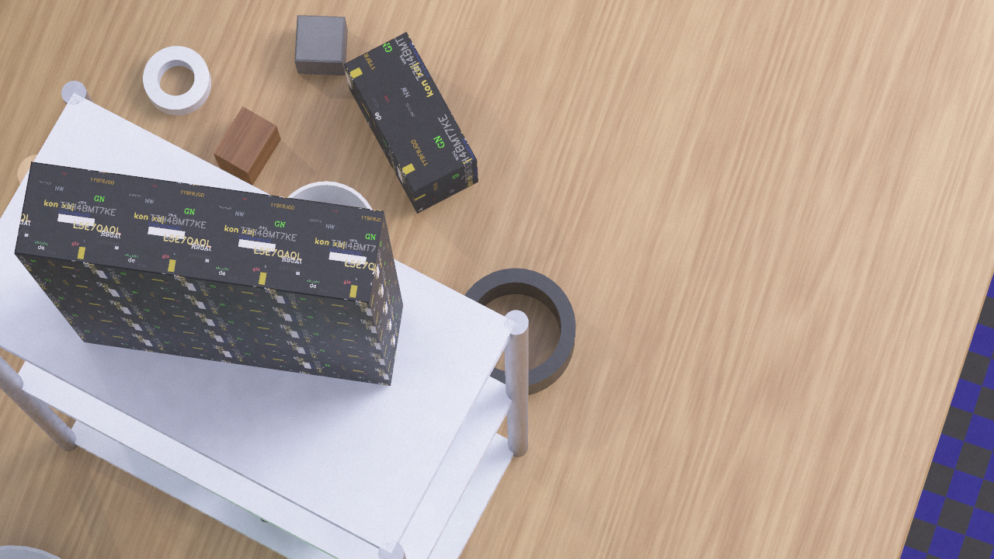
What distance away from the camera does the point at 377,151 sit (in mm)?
2478

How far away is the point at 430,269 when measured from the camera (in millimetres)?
2456

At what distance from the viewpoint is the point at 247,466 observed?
6.181 feet

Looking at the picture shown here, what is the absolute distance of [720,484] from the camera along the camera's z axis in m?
2.415

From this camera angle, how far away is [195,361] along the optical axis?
1899 millimetres

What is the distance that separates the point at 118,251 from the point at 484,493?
80.9cm

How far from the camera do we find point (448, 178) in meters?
2.408

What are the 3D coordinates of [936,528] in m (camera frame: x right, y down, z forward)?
(0.467, 0.264, 3.074)

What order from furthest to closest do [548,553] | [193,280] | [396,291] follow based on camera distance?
[548,553], [396,291], [193,280]

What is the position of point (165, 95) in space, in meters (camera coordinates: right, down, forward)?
(-0.282, -0.157, 2.471)

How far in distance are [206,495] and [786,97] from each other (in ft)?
1.964

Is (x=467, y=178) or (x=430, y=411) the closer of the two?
(x=430, y=411)

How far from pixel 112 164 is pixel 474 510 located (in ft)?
1.933

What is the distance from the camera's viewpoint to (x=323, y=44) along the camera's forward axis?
2456 mm

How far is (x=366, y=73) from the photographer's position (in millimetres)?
2412

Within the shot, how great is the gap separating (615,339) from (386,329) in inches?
26.59

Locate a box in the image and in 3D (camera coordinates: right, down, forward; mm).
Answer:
(214, 272), at (-160, -4, 1638)

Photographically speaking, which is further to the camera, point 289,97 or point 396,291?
point 289,97
